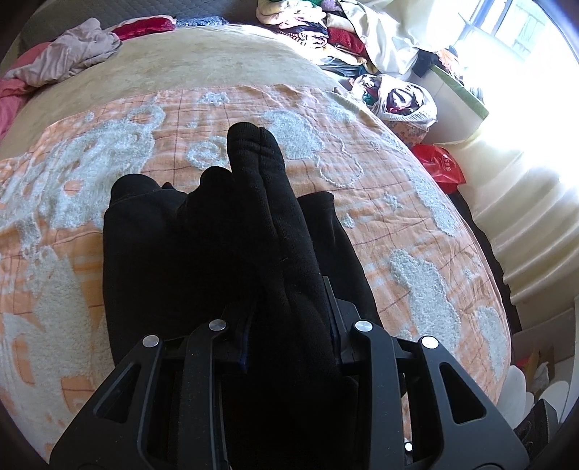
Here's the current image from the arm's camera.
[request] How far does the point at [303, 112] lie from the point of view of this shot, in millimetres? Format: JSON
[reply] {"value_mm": 373}
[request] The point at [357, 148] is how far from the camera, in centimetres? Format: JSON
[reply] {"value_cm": 35.2}
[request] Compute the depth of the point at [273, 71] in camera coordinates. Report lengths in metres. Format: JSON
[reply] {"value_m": 0.491}
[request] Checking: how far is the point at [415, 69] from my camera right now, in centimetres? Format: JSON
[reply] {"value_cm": 116.1}
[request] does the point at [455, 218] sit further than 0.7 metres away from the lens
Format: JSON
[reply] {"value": false}
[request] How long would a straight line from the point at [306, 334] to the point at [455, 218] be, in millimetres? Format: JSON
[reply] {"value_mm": 402}
